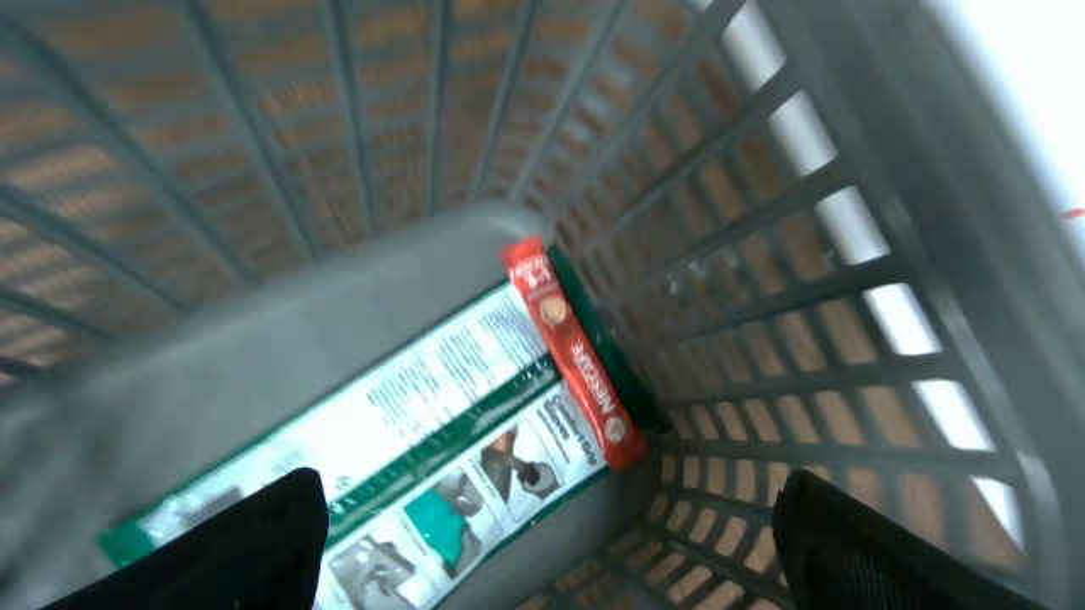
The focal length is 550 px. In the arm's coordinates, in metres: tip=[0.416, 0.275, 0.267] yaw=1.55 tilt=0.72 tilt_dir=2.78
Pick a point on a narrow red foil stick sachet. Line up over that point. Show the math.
Narrow red foil stick sachet: at (623, 443)
Going straight down, the gripper lands at: (426, 447)
Offset right in the picture ≈ 0.121 m
Offset up in the picture ≈ 0.003 m
Picture right, in the arm's axes = (cos(yaw), sin(yaw)) = (cos(1.55), sin(1.55)) = (0.021, 1.000)
Picture up, in the arm's axes = (-sin(yaw), cos(yaw)) = (-1.000, 0.021)
Move = offset right × picture right + offset up × picture up = 0.121 × (0.021, 1.000) + 0.003 × (-1.000, 0.021) = (0.000, 0.121) m
Goal = tip + move = (0.416, 0.275) + (0.000, 0.121) = (0.416, 0.396) m
Length of the move = √(0.000² + 0.121²) = 0.121 m
Already lined up (within 0.02 m)? 0.121 ≥ 0.02, so no
